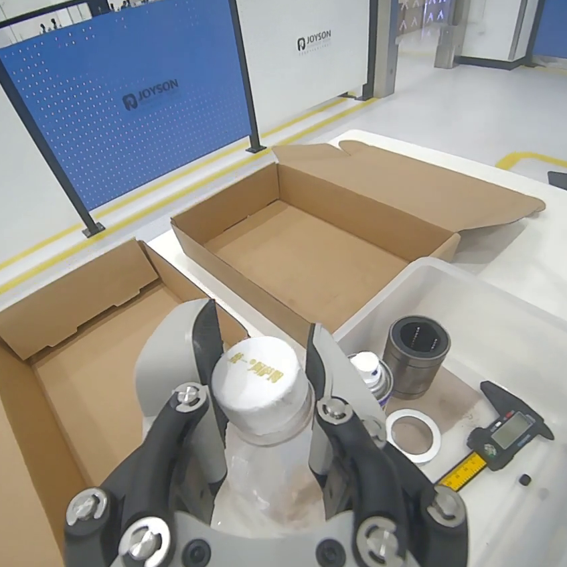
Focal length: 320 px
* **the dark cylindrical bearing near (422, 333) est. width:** 4.8 centimeters.
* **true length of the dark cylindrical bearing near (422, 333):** 7.7 centimeters.
